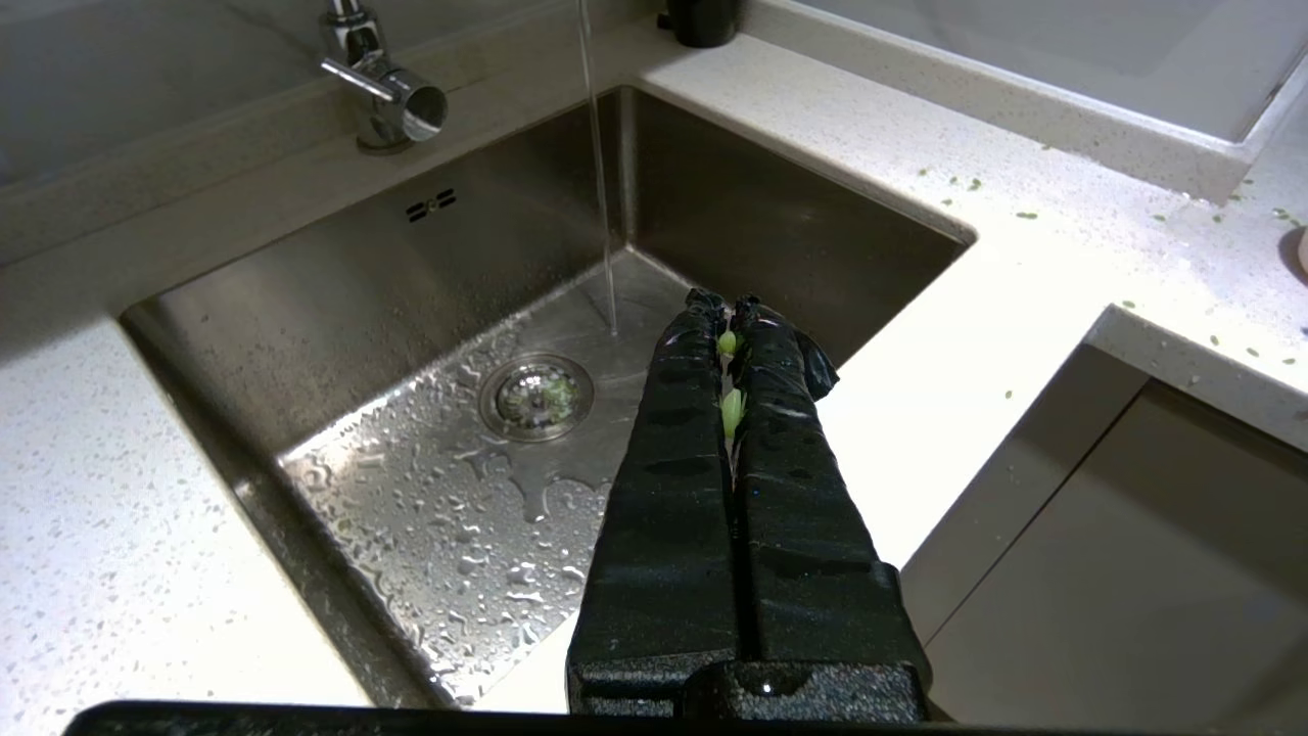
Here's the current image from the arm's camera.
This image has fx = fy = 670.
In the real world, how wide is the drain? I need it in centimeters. 11.3
